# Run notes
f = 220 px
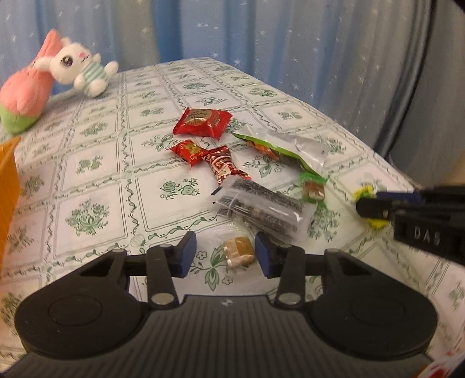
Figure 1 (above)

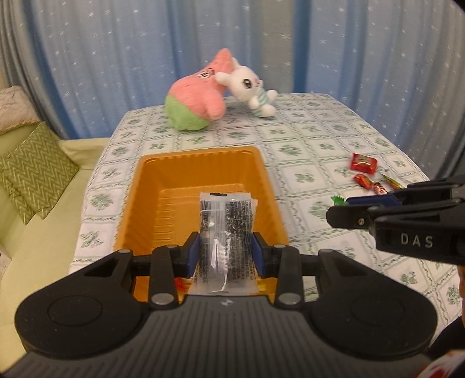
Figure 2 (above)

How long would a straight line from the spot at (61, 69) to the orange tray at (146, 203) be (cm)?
around 109.0 centimeters
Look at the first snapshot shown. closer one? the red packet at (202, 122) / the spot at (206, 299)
the spot at (206, 299)
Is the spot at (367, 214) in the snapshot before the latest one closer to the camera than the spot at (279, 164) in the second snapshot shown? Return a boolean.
true
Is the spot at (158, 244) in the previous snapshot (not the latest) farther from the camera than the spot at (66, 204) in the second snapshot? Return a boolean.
false
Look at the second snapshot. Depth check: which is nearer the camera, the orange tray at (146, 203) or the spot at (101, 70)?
the orange tray at (146, 203)
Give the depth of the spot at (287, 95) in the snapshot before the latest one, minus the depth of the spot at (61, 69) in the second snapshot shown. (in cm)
-40.3 centimeters
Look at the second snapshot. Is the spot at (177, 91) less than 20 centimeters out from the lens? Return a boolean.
false
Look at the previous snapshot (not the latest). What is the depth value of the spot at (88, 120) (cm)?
around 31.5 centimeters
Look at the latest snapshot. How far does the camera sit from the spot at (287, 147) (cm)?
around 48.3 centimeters
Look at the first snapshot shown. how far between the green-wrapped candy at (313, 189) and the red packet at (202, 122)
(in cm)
around 15.2 centimeters
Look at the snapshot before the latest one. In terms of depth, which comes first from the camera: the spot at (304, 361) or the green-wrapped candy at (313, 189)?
the spot at (304, 361)
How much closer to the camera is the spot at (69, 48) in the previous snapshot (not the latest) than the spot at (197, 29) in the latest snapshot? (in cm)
35.7 centimeters
